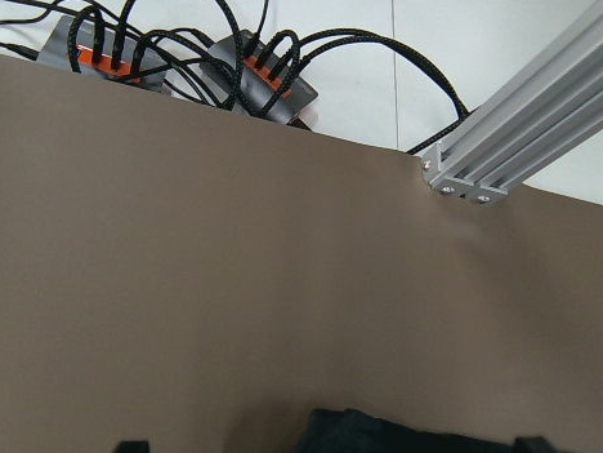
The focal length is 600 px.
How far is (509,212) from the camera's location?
0.502 m

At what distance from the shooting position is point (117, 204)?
1.229 feet

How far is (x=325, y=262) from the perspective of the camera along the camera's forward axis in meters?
0.416

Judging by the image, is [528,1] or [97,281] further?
[528,1]

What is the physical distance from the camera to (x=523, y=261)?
487 mm

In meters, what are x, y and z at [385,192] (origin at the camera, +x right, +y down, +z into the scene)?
(0.064, -0.026, 0.460)

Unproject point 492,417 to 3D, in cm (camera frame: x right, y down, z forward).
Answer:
(13.2, 13.1, 41.6)

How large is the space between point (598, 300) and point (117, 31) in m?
0.438

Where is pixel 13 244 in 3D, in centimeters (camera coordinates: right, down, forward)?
(-16.6, 1.0, 34.1)

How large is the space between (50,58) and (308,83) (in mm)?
235

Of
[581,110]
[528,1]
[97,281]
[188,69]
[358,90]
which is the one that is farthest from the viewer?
[528,1]

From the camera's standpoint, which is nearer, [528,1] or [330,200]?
[330,200]

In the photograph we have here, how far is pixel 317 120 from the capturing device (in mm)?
563

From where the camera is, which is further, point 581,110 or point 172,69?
point 172,69

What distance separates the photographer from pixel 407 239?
45.1cm

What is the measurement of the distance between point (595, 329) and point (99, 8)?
46.3 centimetres

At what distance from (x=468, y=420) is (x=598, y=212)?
0.250 m

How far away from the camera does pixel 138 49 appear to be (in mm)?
453

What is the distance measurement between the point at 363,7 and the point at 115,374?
48.3cm

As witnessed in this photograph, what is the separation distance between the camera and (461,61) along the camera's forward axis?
2.217ft

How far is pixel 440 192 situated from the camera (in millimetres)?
478

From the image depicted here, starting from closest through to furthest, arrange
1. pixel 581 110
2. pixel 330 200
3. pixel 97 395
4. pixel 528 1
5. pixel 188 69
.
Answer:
pixel 97 395 → pixel 581 110 → pixel 330 200 → pixel 188 69 → pixel 528 1

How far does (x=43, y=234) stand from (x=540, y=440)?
299 millimetres
